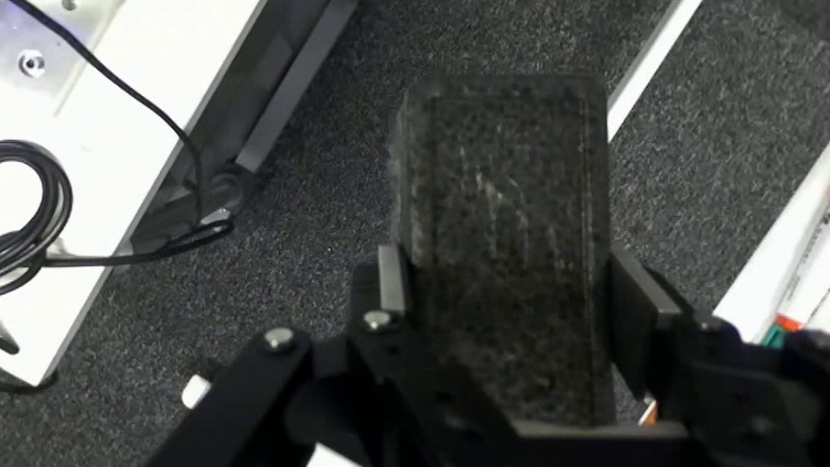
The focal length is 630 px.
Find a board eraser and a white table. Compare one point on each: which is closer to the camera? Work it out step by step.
Board eraser: pixel (501, 244), depth ≈ 15.6 cm
White table: pixel (168, 35), depth ≈ 42.6 cm
Depths: 15.6 < 42.6
Closer: board eraser
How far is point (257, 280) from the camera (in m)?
1.213
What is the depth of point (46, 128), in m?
0.425
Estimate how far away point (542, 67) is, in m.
1.188
